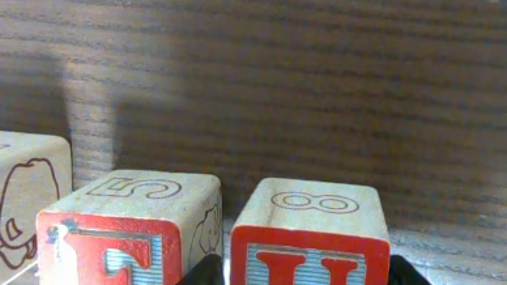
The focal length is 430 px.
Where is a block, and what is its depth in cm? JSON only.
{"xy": [311, 251], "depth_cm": 7.8}
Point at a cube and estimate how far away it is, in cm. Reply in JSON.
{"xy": [128, 233], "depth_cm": 8.3}
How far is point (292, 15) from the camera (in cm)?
10.1
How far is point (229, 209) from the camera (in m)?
0.111
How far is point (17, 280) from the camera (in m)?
0.122
